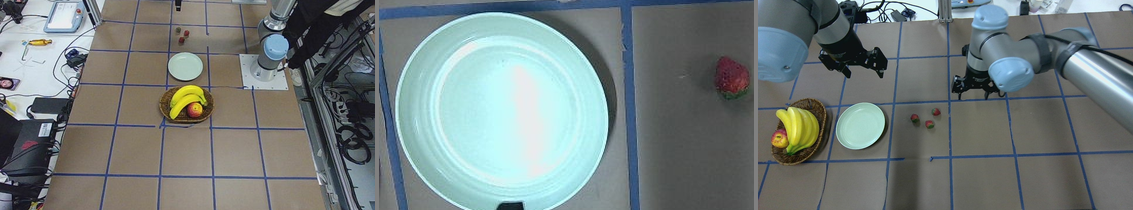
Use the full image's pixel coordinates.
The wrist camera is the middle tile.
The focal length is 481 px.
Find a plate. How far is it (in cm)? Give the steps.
Position in the image: (502, 111)
Endpoints: (395, 114), (608, 114)
Apparent size = 608 - 395 = 213 px
Real size ≈ 19.9 cm
Depth = focal length * real size / apparent size = 481 * 19.9 / 213 = 44.9 cm
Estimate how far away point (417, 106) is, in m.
0.453
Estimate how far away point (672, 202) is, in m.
0.487
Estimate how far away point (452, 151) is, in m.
0.468
